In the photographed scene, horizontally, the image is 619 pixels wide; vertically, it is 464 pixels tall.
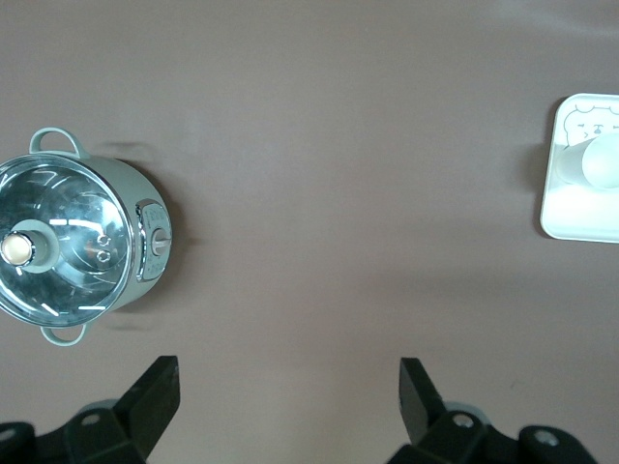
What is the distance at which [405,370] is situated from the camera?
0.463ft

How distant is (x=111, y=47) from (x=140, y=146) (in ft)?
0.532

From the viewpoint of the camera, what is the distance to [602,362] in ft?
2.027

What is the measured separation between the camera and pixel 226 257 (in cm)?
63.6

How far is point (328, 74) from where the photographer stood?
586 millimetres

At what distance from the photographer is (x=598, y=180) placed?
0.490 m

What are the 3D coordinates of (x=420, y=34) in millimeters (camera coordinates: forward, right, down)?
(570, 165, -309)

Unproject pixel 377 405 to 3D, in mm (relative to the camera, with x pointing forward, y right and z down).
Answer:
(653, 114, 297)

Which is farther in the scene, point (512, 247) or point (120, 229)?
point (512, 247)

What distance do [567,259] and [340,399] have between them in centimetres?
44.3

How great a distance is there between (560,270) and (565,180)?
5.73 inches

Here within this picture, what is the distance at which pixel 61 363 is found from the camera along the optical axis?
68.3 centimetres

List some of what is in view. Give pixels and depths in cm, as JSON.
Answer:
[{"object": "cup", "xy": [595, 159], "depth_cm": 48.7}]

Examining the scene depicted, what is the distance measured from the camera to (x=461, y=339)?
628 mm

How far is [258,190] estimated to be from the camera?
61.7 cm

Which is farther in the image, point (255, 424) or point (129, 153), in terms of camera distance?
point (255, 424)

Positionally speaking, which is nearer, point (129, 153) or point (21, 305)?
point (21, 305)

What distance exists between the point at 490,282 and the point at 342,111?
14.48 inches
